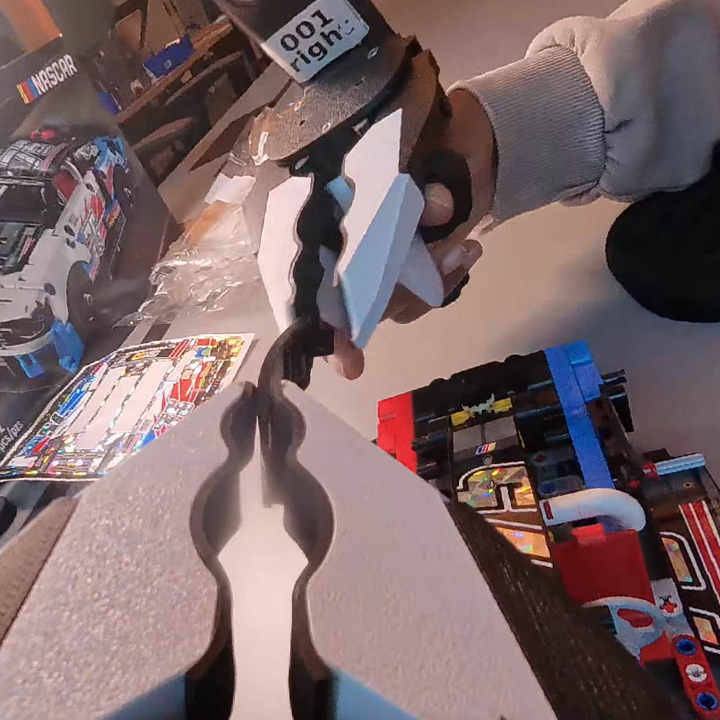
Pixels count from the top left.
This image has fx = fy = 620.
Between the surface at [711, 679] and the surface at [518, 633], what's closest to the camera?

The surface at [518, 633].

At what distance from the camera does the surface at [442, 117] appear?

253 millimeters.

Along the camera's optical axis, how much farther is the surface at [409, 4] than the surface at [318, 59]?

979 millimeters.

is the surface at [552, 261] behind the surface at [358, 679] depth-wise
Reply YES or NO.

YES.

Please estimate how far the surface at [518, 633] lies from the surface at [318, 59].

285 millimeters.

